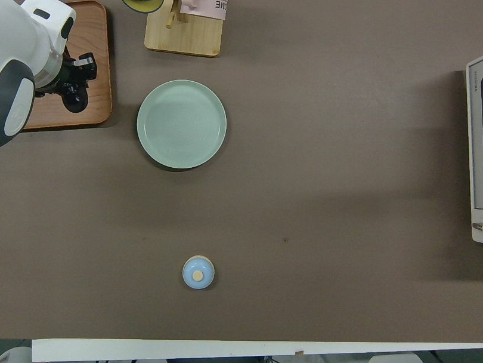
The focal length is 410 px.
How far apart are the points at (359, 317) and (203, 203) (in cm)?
39.0
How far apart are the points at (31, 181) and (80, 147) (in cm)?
12.2
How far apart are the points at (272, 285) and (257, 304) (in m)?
0.05
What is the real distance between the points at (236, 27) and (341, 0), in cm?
23.6
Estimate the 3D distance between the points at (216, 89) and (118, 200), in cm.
31.0
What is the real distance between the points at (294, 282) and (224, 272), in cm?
14.5
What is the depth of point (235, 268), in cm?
83.4
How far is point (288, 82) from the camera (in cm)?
87.2
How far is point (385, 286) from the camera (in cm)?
83.0
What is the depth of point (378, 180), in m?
0.85
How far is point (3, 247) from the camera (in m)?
0.82
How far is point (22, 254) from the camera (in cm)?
81.8
